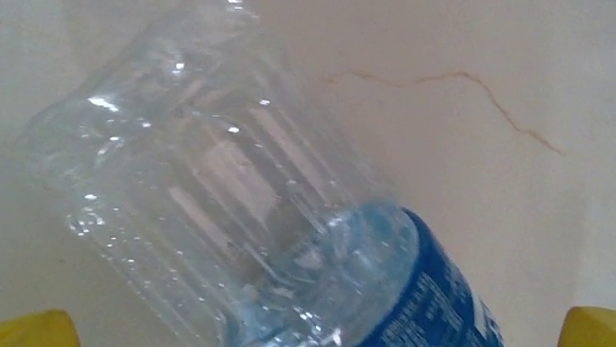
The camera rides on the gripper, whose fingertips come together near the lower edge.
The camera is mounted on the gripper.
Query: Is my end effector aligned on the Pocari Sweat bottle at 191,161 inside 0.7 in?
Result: no
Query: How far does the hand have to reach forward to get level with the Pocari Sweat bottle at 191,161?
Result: 0.058 m
